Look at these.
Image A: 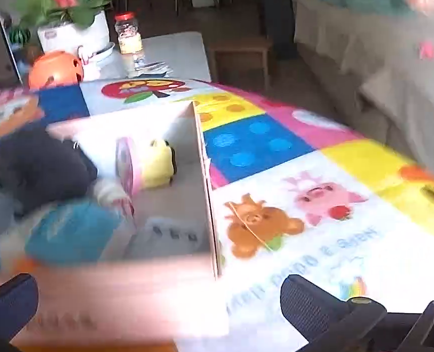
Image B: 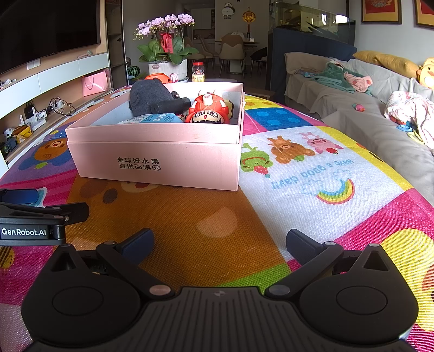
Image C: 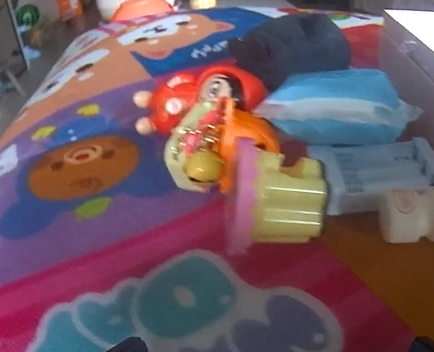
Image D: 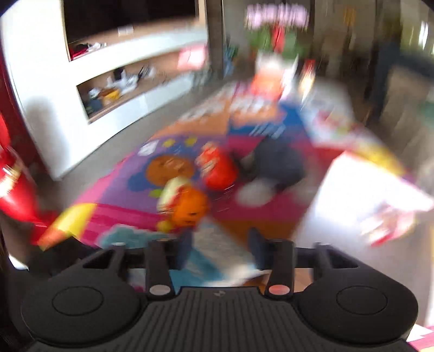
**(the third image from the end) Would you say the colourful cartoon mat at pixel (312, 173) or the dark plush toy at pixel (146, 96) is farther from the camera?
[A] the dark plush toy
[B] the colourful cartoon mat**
[A]

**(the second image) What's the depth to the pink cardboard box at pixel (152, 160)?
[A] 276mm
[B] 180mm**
[B]

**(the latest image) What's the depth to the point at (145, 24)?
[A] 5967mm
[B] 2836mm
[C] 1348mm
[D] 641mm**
[C]

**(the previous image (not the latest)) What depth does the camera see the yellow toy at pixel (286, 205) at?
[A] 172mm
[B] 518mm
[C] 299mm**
[A]

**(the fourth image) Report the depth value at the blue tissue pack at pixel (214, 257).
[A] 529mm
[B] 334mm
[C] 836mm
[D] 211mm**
[D]

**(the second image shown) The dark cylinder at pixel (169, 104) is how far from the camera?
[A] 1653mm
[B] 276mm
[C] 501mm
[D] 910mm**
[B]

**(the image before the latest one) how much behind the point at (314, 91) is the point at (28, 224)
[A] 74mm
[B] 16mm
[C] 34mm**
[C]

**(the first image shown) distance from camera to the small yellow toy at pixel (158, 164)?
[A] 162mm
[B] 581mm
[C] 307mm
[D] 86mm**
[C]

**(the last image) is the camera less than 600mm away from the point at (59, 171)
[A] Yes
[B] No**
[B]

